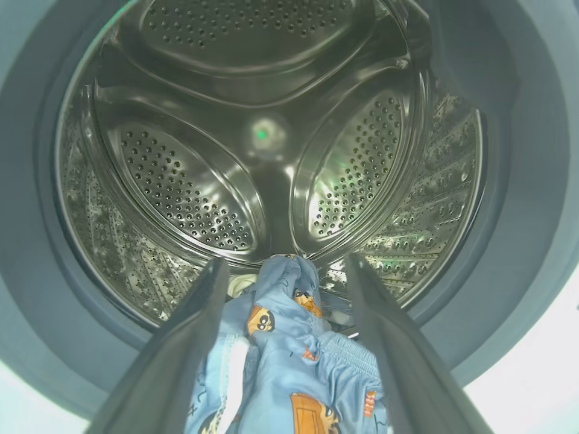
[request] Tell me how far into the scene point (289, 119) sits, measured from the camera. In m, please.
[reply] 0.462
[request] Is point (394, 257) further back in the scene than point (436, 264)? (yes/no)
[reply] Yes
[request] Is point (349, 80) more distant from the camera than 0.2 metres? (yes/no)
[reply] Yes
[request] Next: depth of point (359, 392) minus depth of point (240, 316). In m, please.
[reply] -0.059
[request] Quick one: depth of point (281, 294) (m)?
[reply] 0.281
